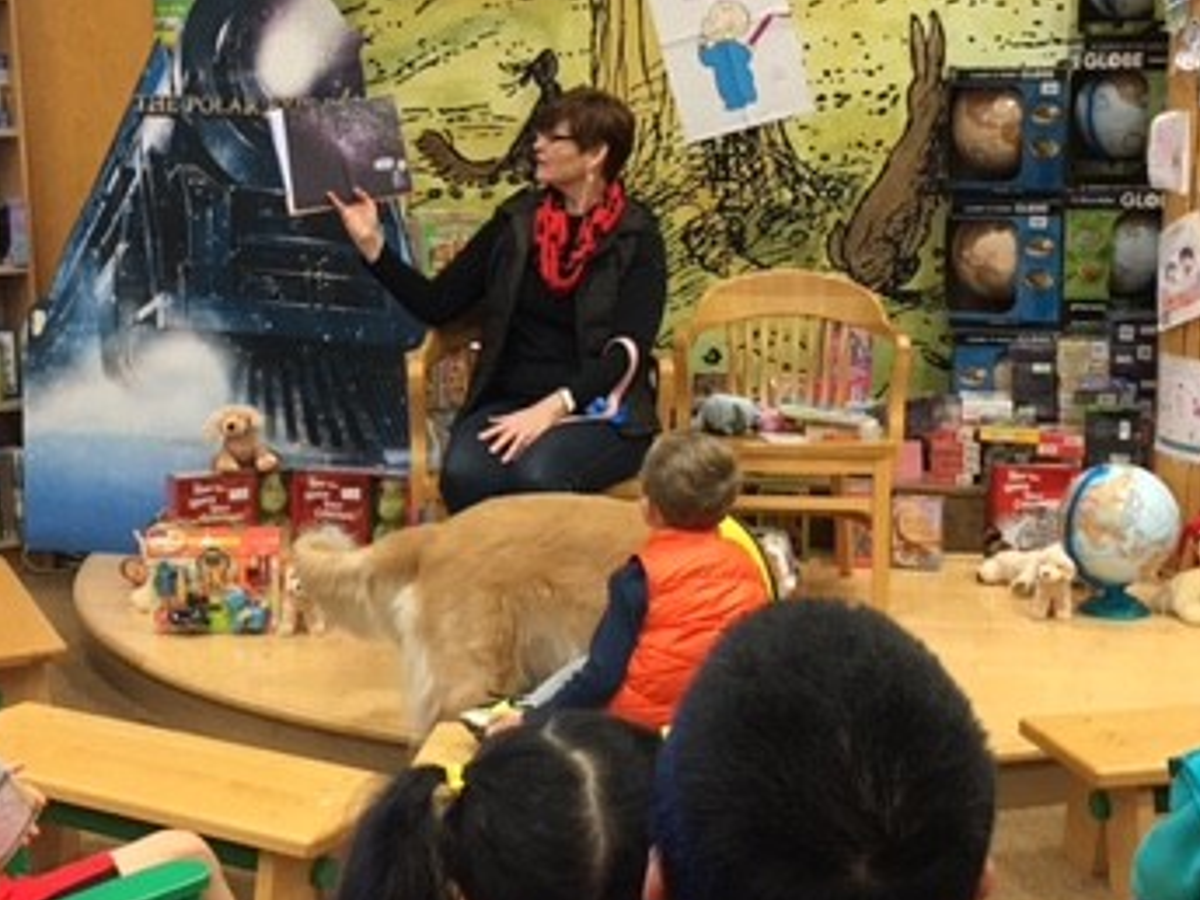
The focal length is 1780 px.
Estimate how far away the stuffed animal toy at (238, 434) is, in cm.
475.0
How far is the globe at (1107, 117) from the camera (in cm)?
519.1
